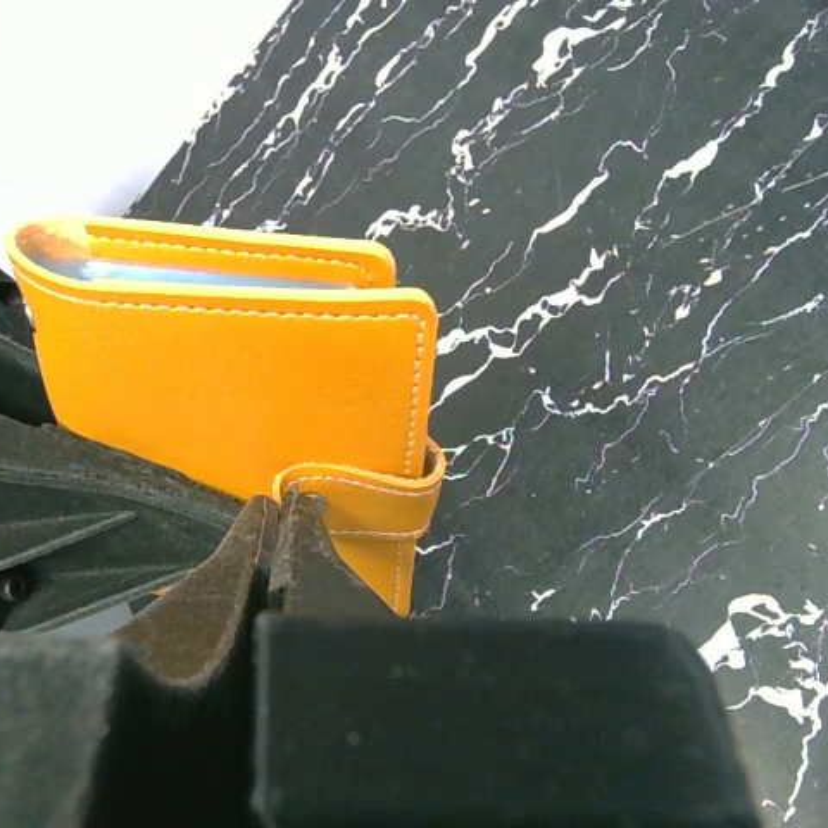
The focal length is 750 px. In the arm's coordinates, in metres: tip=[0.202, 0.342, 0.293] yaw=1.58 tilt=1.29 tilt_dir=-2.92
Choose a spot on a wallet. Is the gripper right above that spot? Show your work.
Wallet: at (233, 344)
Where the gripper would land: (644, 612)
Offset right in the picture ≈ 0.011 m (as if seen from straight overhead; perspective puts the point's pixel left of the landing spot)
Offset up in the picture ≈ 0.023 m
Picture right, in the arm's axes = (cos(yaw), sin(yaw)) = (cos(1.58), sin(1.58)) = (-0.009, 1.000)
Picture up, in the arm's axes = (-sin(yaw), cos(yaw)) = (-1.000, -0.009)
Move = offset right · picture right + offset up · picture up = 0.011 · (-0.009, 1.000) + 0.023 · (-1.000, -0.009) = (-0.023, 0.011) m
Goal = tip + move = (0.202, 0.342) + (-0.023, 0.011) = (0.179, 0.353) m
Length of the move = √((-0.023)² + 0.011²) = 0.025 m
Lined up (within 0.02 m)? 0.025 ≥ 0.02, so no
